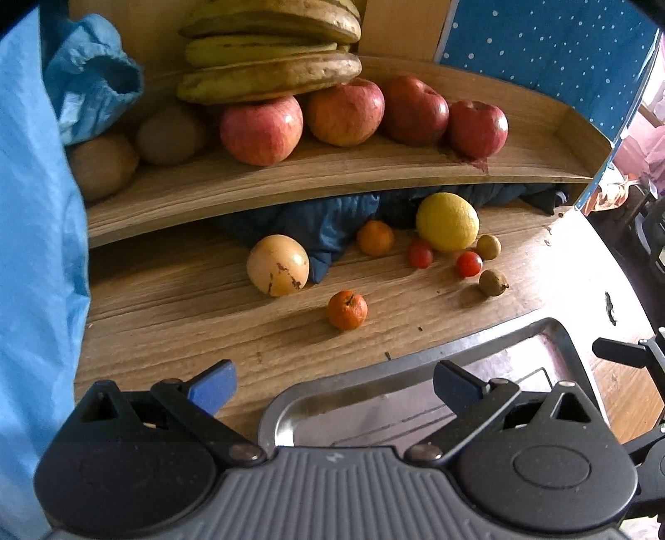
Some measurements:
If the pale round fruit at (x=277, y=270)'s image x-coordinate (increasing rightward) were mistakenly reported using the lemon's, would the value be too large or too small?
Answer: Too large.
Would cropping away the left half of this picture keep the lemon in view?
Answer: Yes.
